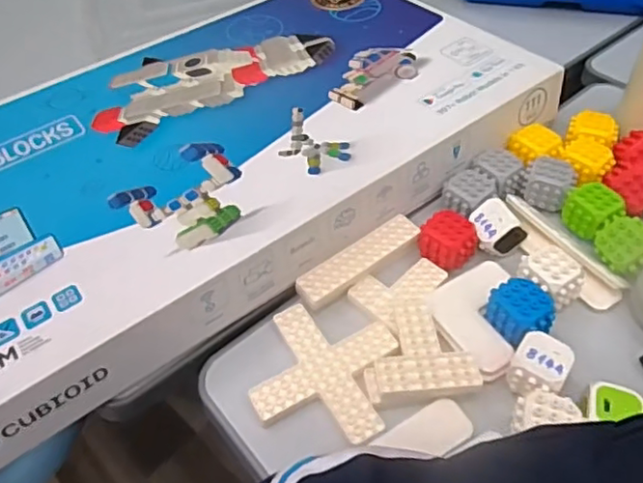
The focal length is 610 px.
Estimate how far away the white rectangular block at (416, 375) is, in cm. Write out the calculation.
Opposite edges: (365, 384), (478, 367)
Real size ~ 7.1 cm
Size in the image = sqrt((478 - 365)**2 + (384 - 367)**2) = 114 px
Distance from the camera = focal length * real size / size in the image = 610 * 7.1 / 114 = 38.0 cm
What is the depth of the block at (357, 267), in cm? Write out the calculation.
Opposite edges: (301, 299), (416, 225)
Real size ~ 10.1 cm
Size in the image = sqrt((416 - 301)**2 + (299 - 225)**2) = 137 px
Distance from the camera = focal length * real size / size in the image = 610 * 10.1 / 137 = 45.0 cm
